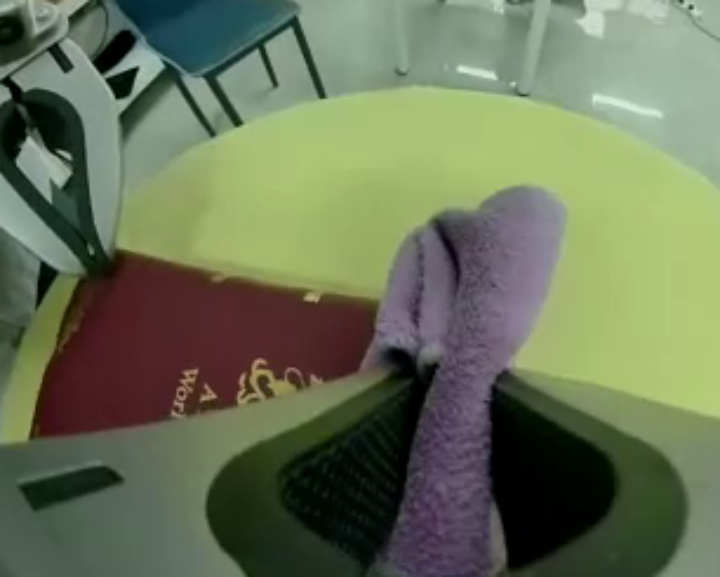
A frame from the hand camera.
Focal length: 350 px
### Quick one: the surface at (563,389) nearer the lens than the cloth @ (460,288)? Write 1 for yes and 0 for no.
1

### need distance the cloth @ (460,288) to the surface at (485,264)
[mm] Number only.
11

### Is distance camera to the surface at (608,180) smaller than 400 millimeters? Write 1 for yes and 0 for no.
1

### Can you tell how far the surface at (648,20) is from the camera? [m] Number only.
1.146

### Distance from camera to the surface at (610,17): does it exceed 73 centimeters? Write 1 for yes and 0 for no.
1

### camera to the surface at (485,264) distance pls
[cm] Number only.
10.2

